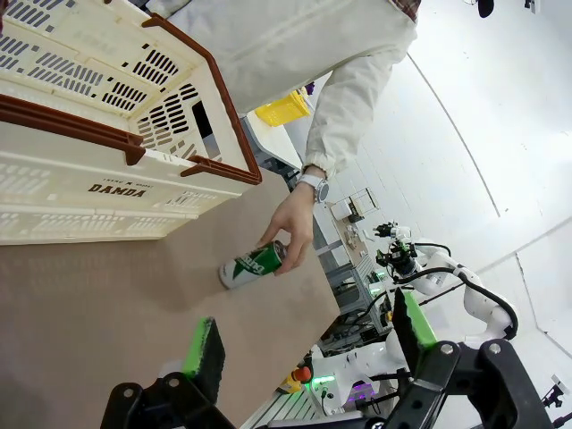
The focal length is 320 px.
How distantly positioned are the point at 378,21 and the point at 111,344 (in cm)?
89.2

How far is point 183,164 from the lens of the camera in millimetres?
300

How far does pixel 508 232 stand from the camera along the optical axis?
153.15 inches

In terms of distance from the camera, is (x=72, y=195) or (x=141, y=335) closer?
(x=72, y=195)

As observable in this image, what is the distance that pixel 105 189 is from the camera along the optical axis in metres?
0.272

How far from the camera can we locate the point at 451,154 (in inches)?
165.08

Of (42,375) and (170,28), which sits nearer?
(42,375)

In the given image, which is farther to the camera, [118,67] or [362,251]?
[362,251]

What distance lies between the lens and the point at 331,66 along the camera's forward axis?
2.618ft

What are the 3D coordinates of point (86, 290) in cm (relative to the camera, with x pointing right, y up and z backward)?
(-24.6, -8.6, -33.9)

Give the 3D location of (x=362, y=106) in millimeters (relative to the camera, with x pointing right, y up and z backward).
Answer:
(183, 273, -738)

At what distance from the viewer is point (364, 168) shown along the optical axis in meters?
4.706

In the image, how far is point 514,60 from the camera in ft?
11.989

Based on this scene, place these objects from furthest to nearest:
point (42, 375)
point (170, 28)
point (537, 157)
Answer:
point (537, 157), point (170, 28), point (42, 375)

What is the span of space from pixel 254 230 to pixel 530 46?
214.99 inches

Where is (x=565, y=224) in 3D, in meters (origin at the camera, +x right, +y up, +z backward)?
(4.106, -0.073, -3.508)

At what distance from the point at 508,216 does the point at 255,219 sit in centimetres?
442.7

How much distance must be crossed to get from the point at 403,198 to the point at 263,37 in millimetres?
4195

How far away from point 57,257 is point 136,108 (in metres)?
0.325

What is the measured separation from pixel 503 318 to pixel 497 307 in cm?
5.7

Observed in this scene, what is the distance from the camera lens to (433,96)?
422.8cm

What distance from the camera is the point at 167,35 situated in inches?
15.55

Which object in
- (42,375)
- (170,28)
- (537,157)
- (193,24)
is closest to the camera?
(42,375)
